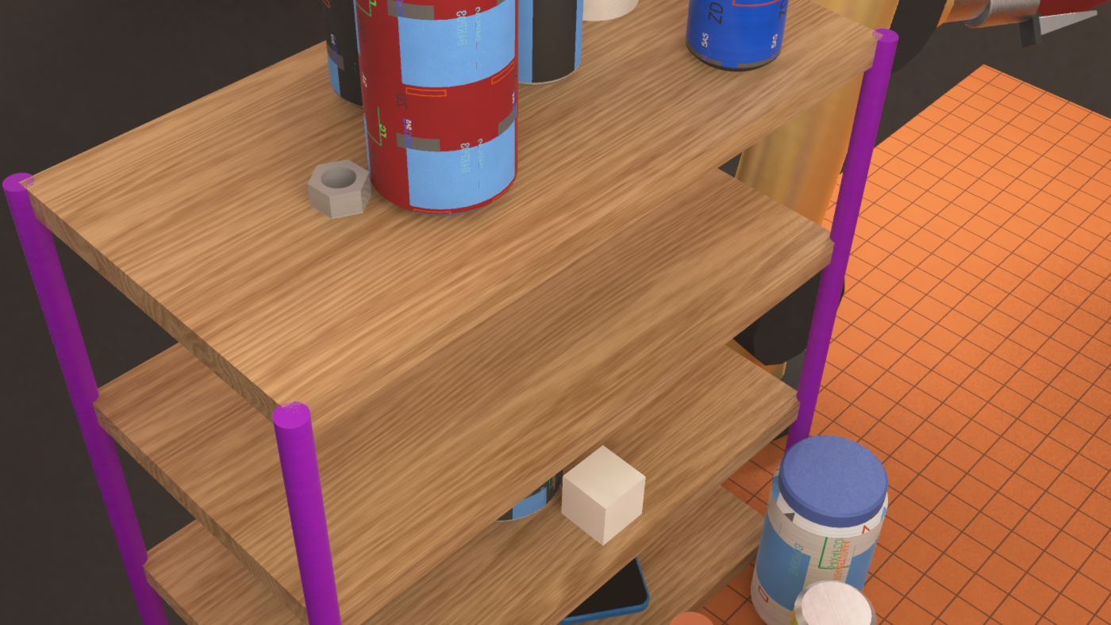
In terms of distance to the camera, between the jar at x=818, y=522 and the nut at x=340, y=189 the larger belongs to the jar.
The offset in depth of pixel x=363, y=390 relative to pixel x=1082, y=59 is -2286mm.
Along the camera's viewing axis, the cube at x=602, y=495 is 845mm out.
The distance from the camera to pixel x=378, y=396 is 751mm.
